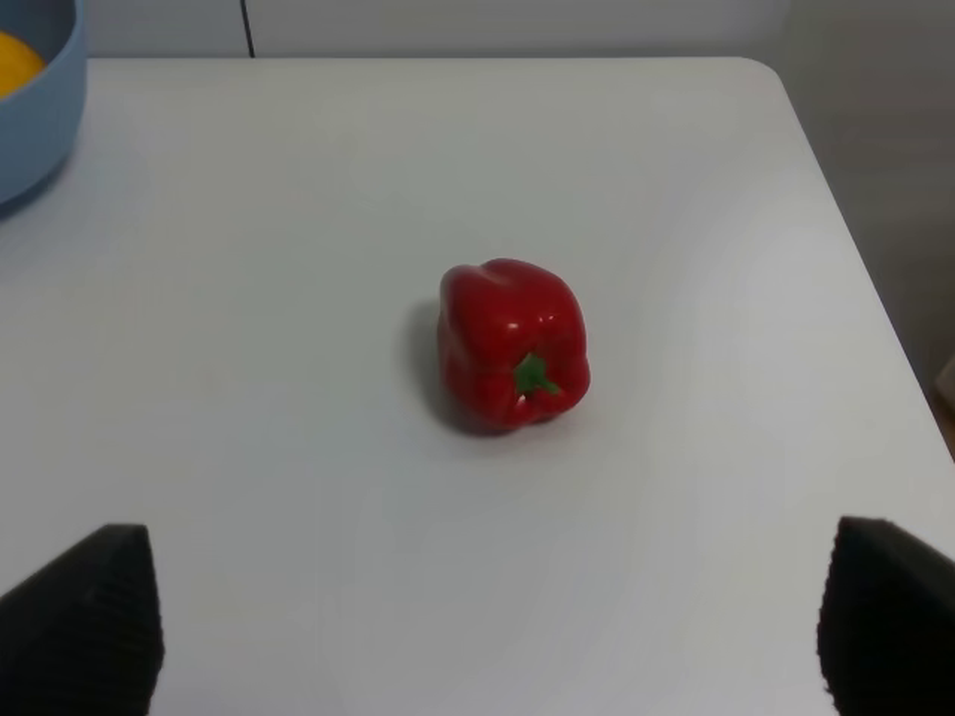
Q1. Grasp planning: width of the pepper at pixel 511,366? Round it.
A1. 7 cm.

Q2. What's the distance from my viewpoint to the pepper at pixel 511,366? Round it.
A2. 43 cm.

